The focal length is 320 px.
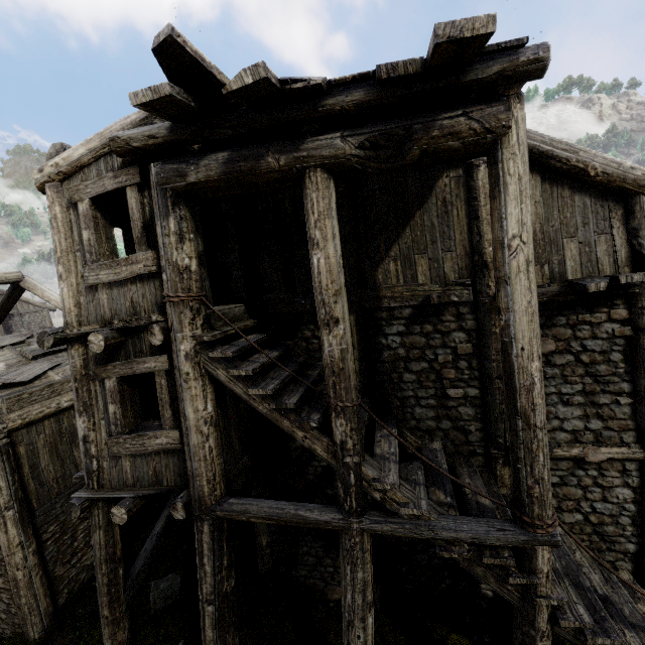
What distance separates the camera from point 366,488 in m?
4.46

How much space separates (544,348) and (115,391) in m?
7.40

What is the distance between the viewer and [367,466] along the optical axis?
4461 millimetres

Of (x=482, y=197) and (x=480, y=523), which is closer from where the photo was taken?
(x=480, y=523)

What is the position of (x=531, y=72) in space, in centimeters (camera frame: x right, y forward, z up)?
(215, 332, 258)

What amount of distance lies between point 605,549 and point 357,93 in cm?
860

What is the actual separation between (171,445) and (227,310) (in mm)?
2369

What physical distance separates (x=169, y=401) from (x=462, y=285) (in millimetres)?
5423

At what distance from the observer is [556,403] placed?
19.1 feet

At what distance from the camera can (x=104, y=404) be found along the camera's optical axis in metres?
5.47

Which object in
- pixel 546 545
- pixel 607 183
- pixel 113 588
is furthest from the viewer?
pixel 113 588

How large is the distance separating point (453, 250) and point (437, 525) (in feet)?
14.4

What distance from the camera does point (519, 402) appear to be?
3885mm

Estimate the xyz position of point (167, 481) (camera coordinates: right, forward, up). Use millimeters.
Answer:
(-2580, 5379, -2647)

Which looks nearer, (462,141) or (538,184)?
(462,141)

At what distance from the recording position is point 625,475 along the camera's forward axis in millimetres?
5676

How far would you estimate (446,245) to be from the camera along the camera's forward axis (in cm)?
589

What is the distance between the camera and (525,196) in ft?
11.9

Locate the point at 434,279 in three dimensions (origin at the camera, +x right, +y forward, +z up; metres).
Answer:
(2.09, 6.01, 0.80)

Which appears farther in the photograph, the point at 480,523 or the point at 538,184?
the point at 538,184

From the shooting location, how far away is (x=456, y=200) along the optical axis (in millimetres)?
5750

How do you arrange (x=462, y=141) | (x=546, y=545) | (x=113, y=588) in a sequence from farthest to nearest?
(x=113, y=588)
(x=546, y=545)
(x=462, y=141)

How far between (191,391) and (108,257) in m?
2.66
